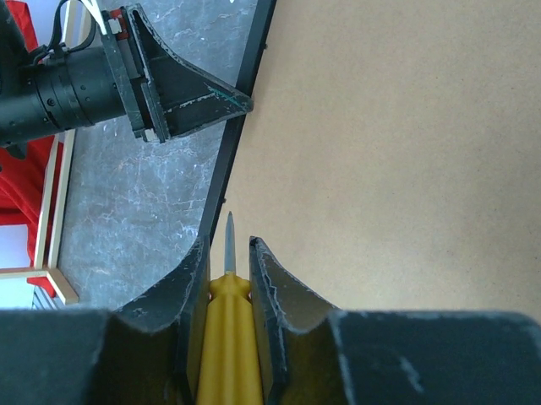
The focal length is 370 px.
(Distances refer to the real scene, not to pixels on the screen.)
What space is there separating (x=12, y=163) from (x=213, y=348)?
67.8cm

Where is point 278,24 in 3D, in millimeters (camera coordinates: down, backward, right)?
(-154, -315, 6)

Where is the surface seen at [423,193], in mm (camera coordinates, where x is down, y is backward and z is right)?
(-5, -225, 89)

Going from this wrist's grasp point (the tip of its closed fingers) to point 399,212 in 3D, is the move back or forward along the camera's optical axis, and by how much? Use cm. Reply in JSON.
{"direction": "forward", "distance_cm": 8.5}

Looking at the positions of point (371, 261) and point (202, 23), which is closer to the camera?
point (371, 261)

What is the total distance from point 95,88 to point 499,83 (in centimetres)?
25.7

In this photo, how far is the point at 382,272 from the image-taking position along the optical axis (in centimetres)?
24.0

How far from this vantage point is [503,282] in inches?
7.85

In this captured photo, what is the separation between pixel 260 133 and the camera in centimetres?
31.2

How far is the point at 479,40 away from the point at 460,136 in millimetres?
52

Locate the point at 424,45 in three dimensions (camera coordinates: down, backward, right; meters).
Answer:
(-0.094, -0.228, 0.092)

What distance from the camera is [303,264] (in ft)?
0.92

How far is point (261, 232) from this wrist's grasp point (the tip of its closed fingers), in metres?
0.16

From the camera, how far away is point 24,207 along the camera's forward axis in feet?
2.15

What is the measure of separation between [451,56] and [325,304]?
19.4cm

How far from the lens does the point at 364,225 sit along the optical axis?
24.8 cm

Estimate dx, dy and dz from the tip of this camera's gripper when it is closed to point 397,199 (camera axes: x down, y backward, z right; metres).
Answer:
(-0.019, -0.086, 0.094)

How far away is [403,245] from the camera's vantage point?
232mm

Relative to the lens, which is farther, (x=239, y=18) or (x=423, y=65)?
(x=239, y=18)

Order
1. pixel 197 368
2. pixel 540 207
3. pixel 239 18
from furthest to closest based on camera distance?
1. pixel 239 18
2. pixel 540 207
3. pixel 197 368

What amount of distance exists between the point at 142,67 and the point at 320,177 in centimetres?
15.4

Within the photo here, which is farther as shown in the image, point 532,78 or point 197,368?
point 532,78

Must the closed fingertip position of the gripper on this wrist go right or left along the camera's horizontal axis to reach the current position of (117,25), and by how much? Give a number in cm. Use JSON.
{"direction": "left", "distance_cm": 9.0}

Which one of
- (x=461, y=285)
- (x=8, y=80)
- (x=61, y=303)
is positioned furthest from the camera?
(x=61, y=303)

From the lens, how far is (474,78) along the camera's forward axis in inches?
8.25

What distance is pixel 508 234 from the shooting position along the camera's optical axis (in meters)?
0.20

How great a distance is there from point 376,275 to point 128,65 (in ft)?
0.74
